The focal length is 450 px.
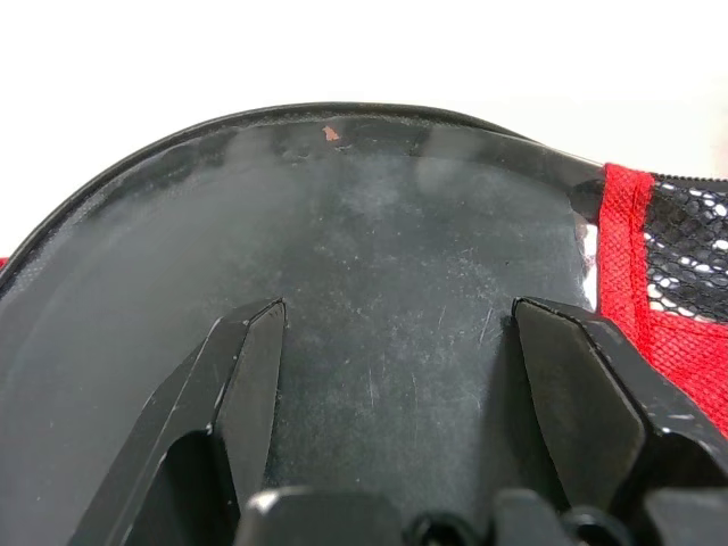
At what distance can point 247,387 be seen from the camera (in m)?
0.07

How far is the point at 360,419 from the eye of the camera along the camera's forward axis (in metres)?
0.10

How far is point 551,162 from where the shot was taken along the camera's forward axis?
128 millimetres

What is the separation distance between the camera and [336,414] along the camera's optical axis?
0.10 metres

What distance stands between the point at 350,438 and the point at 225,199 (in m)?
0.08

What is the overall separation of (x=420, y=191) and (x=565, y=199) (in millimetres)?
40

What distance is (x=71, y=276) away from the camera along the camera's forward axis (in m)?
0.12

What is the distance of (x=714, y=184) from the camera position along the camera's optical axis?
11.7 centimetres

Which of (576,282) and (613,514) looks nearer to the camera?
(613,514)

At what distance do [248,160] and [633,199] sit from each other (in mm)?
109

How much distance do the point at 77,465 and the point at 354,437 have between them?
59 mm

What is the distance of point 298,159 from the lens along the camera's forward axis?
0.14 metres

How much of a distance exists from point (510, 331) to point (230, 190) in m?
0.09

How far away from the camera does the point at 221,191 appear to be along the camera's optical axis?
13.2 centimetres

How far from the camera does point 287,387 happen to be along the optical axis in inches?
3.98

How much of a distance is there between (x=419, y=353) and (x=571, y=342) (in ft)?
0.12

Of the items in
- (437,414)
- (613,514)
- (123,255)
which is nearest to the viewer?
(613,514)

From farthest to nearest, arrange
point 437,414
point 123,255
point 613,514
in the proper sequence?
point 123,255 > point 437,414 > point 613,514

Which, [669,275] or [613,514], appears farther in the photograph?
[669,275]

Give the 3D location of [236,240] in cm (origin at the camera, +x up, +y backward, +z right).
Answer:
(1.0, -12.3, -3.5)

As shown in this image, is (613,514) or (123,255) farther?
(123,255)

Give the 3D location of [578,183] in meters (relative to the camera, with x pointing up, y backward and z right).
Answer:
(0.026, -0.124, 0.060)

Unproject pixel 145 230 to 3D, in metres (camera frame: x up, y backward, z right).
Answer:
(0.013, -0.126, -0.061)
